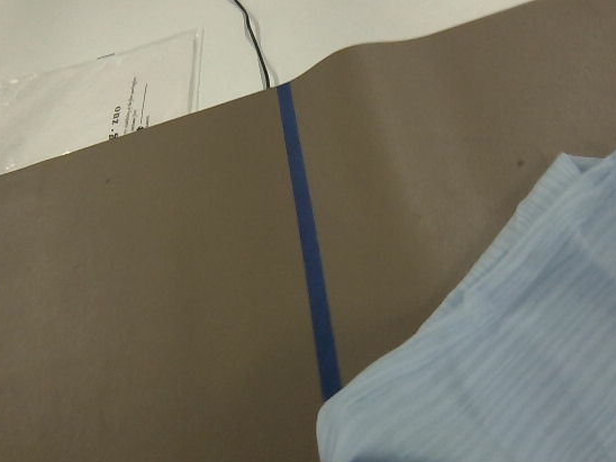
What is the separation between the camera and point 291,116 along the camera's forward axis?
35.0cm

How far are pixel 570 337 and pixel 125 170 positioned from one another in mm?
297

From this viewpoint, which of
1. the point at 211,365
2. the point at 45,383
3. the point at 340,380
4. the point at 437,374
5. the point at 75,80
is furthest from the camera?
the point at 75,80

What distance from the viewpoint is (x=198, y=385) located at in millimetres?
273

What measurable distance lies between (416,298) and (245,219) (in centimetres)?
11.5

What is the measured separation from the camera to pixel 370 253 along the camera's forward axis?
0.284 metres

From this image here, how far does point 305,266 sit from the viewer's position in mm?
289

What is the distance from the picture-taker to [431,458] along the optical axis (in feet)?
0.704

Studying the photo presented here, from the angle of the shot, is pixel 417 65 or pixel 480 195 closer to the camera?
pixel 480 195

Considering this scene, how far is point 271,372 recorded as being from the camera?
0.870 ft

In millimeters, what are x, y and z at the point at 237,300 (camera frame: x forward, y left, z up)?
(291, 39, -39)

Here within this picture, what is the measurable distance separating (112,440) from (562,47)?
34.0cm

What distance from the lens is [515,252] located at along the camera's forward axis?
0.251m

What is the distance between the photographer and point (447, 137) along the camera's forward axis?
0.307 meters

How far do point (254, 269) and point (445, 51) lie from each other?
190mm

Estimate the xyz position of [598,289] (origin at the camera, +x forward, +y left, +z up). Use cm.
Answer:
(23.9, -13.1, -2.6)

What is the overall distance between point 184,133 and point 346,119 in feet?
0.396

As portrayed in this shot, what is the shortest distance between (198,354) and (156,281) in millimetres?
58

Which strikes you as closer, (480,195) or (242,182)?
(480,195)

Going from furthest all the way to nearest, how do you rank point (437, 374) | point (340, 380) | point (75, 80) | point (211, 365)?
point (75, 80)
point (211, 365)
point (340, 380)
point (437, 374)

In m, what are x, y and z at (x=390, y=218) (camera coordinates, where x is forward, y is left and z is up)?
(0.291, -0.046, 0.007)

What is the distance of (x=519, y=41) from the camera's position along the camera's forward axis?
0.330 metres

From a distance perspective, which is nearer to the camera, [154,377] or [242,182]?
[154,377]
